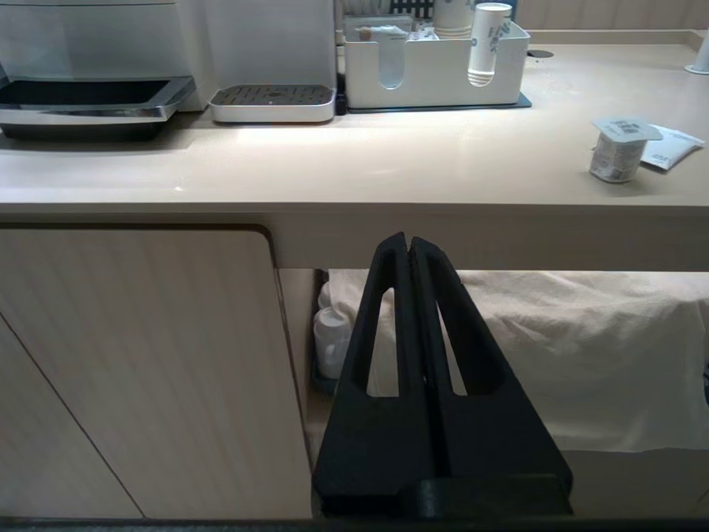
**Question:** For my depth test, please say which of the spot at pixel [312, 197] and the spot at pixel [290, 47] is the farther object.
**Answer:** spot at pixel [290, 47]

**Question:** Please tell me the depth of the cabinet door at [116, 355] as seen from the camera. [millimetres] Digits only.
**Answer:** 724

